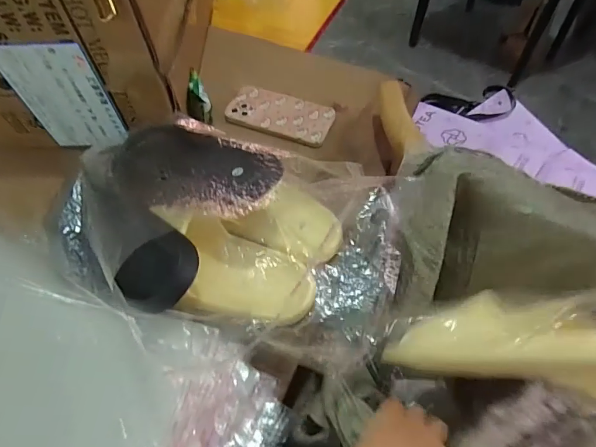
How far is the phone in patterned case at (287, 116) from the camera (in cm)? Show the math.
Edges: (229, 101), (329, 130)
Physical size: about 16.2 cm
Size in pixels = sqrt((329 - 229)^2 + (130 - 101)^2) = 104 px
Focal length: about 400 px
Distance from the camera = focal length * physical size / size in pixels = 400 * 16.2 / 104 = 62.3 cm
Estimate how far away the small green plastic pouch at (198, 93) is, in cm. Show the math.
Edges: (193, 68), (196, 120)
Physical size: about 7.8 cm
Size in pixels = sqrt((196 - 193)^2 + (120 - 68)^2) = 52 px
Distance from the camera = focal length * physical size / size in pixels = 400 * 7.8 / 52 = 60.0 cm
